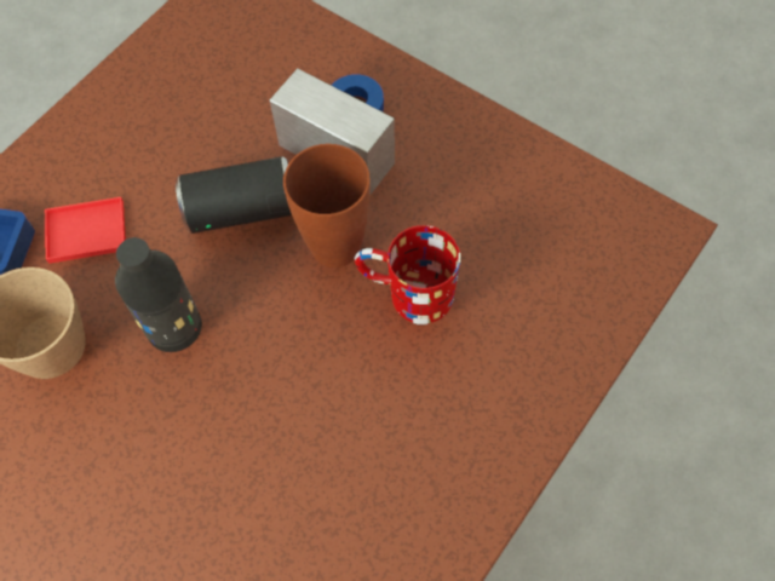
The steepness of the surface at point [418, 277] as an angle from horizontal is 0 deg.
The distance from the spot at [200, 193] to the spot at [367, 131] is 19 cm.
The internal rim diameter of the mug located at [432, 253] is 7 cm.
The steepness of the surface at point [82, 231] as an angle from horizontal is 0 deg.
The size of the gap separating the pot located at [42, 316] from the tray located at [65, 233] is 6 cm.
